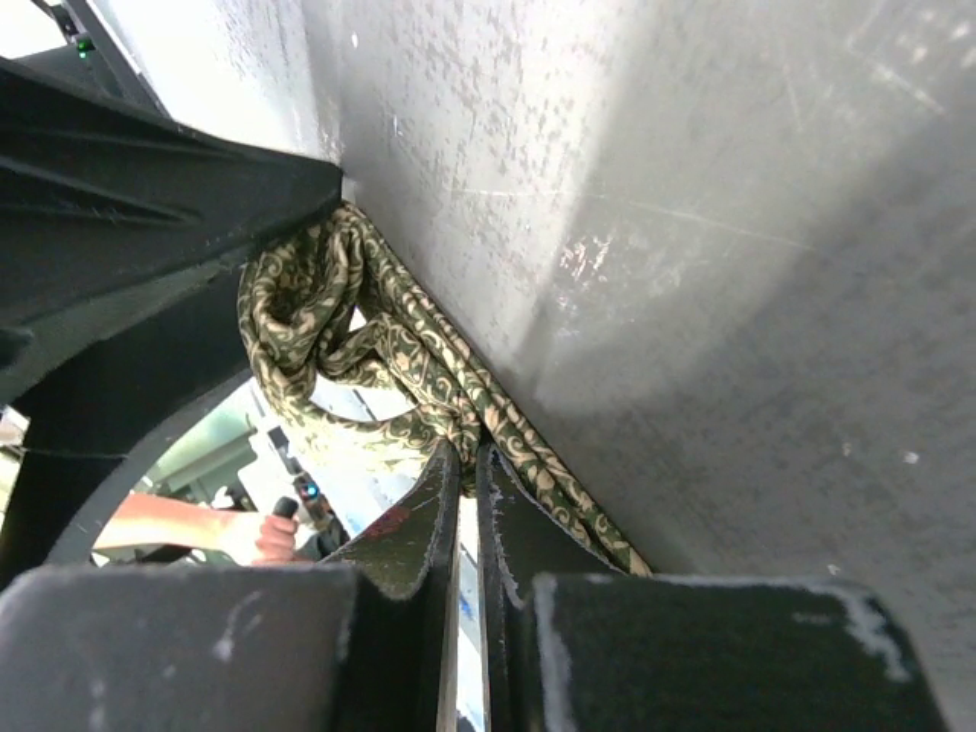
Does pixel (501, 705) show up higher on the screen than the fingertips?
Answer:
no
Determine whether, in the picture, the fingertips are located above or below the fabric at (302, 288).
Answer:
below
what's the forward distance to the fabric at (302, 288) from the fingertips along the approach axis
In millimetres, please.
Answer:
33
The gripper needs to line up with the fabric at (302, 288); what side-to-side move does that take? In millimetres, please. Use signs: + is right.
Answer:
-43
